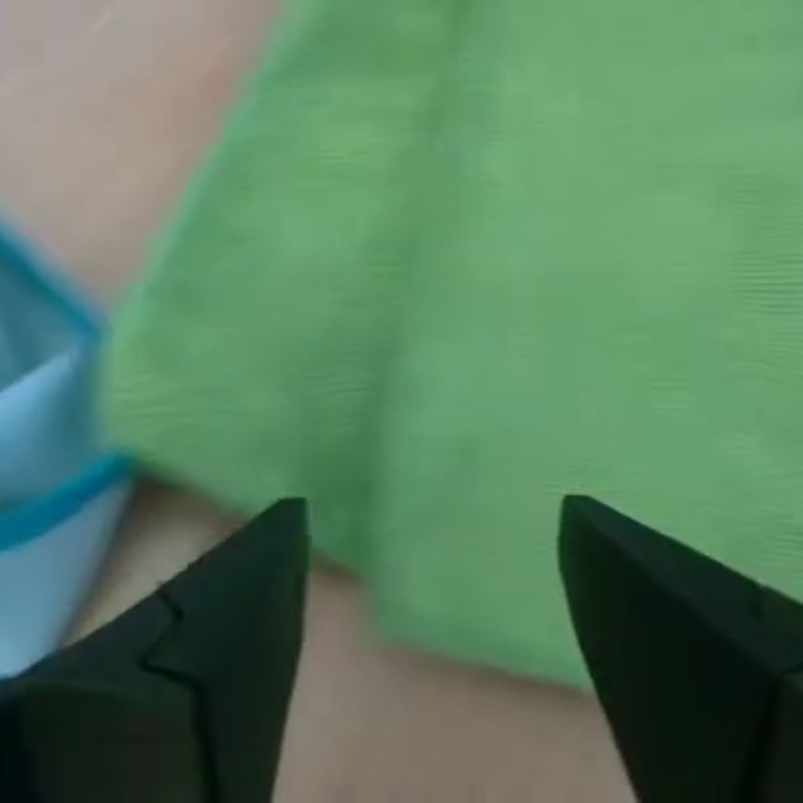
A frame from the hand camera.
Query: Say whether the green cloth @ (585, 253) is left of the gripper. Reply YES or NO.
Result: NO
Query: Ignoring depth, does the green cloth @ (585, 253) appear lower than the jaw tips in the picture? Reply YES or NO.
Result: NO
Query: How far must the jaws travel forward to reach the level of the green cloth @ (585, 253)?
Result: 99 mm
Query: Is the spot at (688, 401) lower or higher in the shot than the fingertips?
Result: higher
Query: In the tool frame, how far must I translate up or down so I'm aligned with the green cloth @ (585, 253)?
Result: up: 28 mm
